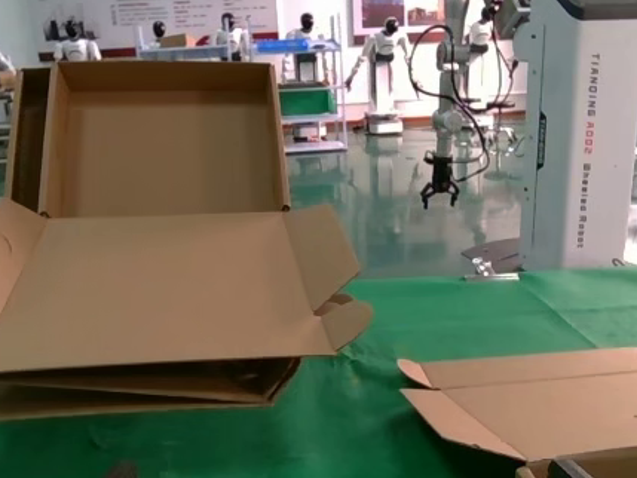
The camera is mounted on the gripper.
The distance from the camera to point (609,288) is 736 mm.
Seen from the camera, of point (129,23) and point (37,379) the further one is point (129,23).
Measured from the camera, point (221,388) is 436 mm away.
The camera sees point (533,83) at a depth of 2139 mm.
The range from the camera to point (573,187) is 2043 mm.
Looking through the camera, point (30,175) is about 605 mm away.
